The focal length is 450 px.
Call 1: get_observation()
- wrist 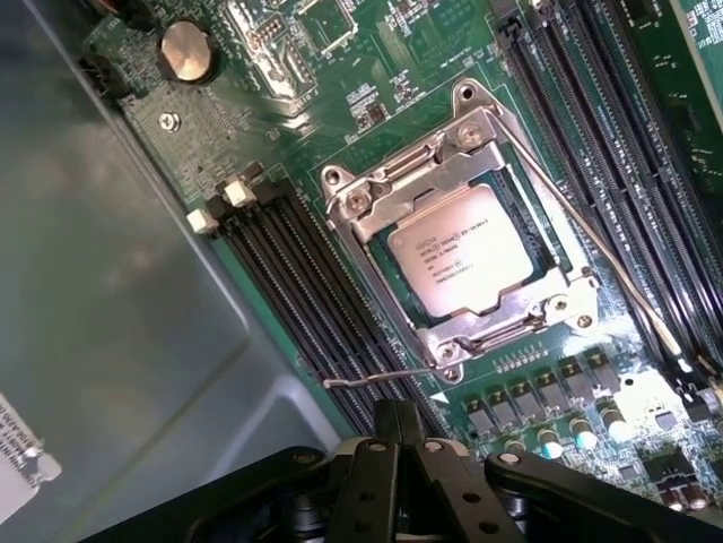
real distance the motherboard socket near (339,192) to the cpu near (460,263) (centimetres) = 5
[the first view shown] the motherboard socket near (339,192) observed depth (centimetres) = 17
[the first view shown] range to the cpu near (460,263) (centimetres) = 16
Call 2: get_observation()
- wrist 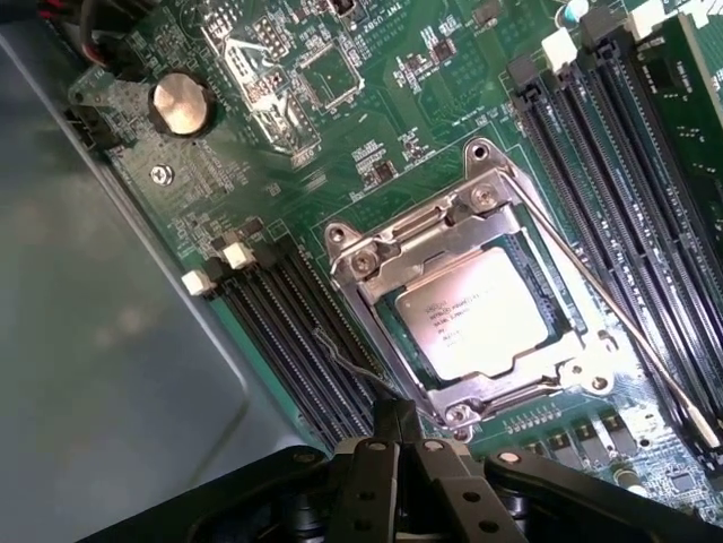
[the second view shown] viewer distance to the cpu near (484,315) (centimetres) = 15
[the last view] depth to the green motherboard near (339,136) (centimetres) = 15
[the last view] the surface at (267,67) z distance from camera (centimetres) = 15
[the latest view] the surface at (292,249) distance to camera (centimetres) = 16
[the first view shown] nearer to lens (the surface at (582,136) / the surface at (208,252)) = surface at (582,136)
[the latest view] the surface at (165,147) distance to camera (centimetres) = 16
